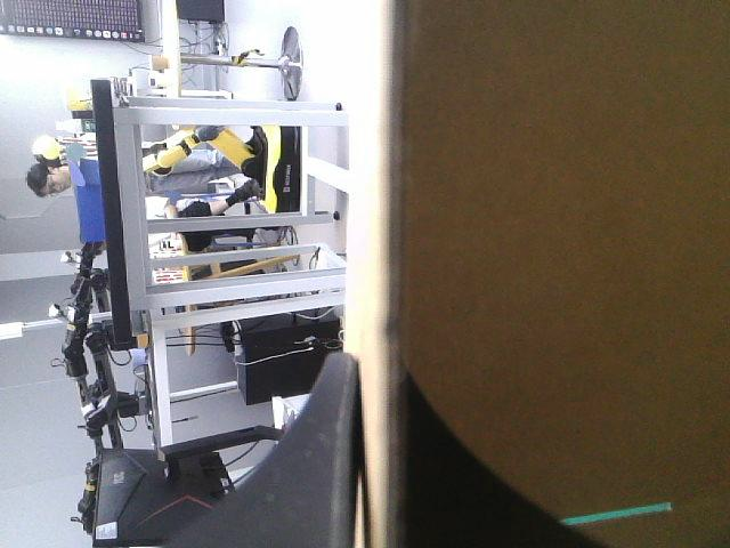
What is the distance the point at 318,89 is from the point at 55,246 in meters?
2.75

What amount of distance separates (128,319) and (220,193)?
2000 millimetres

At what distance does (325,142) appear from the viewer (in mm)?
2551

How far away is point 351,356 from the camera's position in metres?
0.11

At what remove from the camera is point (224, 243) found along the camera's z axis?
3.18 metres

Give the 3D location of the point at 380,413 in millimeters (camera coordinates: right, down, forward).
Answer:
(3, 27, 91)

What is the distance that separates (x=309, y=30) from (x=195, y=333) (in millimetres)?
1552

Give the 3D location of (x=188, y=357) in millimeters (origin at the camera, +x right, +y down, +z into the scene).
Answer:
(-810, 529, 2673)

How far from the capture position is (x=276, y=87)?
3405 mm

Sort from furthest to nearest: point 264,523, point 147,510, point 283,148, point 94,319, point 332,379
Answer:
point 283,148
point 94,319
point 147,510
point 332,379
point 264,523

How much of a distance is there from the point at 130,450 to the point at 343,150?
1393mm

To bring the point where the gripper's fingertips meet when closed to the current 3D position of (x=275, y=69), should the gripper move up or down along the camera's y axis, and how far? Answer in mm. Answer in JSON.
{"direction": "up", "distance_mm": 1088}

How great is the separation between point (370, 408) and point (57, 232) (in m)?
4.79

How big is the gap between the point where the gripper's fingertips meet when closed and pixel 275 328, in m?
1.97

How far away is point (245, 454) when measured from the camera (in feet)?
5.45

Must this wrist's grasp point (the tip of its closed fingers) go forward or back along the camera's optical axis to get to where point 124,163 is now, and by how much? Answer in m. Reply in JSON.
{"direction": "forward", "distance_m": 1.348}

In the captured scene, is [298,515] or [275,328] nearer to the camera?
[298,515]

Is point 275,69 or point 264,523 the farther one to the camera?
point 275,69

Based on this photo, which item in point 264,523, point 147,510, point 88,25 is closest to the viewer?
point 264,523

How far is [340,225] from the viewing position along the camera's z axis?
2.54 meters

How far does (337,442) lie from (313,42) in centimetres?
286.8

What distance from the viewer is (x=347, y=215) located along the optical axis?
246.5 centimetres

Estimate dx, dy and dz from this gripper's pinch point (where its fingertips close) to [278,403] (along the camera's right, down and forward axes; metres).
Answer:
(-0.248, 0.445, 1.588)

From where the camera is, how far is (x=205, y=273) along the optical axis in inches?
108.96

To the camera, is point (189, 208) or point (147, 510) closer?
point (147, 510)

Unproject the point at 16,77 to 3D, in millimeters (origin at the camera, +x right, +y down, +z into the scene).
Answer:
(-2417, -1189, 4008)

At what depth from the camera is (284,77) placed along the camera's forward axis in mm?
3204
